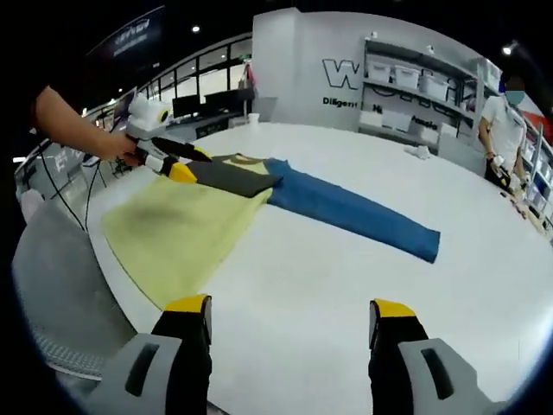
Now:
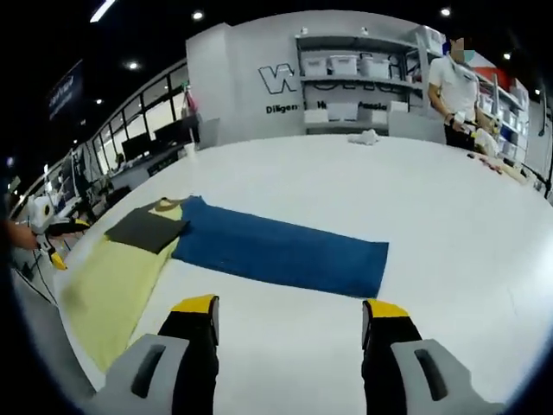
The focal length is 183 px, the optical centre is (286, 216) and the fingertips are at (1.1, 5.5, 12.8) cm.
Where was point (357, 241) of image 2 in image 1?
[417, 225]
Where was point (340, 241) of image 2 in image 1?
[405, 221]
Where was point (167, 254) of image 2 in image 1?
[262, 199]
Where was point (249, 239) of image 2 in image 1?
[341, 203]
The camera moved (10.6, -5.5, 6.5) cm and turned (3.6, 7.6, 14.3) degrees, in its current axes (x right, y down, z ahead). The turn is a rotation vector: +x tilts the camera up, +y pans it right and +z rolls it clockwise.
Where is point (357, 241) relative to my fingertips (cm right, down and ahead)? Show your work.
In image 1: (417, 225)
Lens distortion: too large to triangulate
Depth ≈ 23.6 cm
Right of the camera ≈ 9.6 cm
Down from the camera ≈ 3.5 cm
Offset = (right, down, depth) - fingertips = (9.6, 3.5, 23.6) - (1.1, 5.5, 12.8) = (8.5, -2.0, 10.8) cm
Would the fingertips close on that exact spot? no
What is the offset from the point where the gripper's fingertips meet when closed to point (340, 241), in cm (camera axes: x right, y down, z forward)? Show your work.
In image 1: (405, 221)
Lens distortion: too large to triangulate
Depth ≈ 24.1 cm
Right of the camera ≈ 7.2 cm
Down from the camera ≈ 3.5 cm
Offset = (right, down, depth) - fingertips = (7.2, 3.5, 24.1) - (1.1, 5.5, 12.8) = (6.1, -2.0, 11.3) cm
Would the fingertips close on that exact spot? no
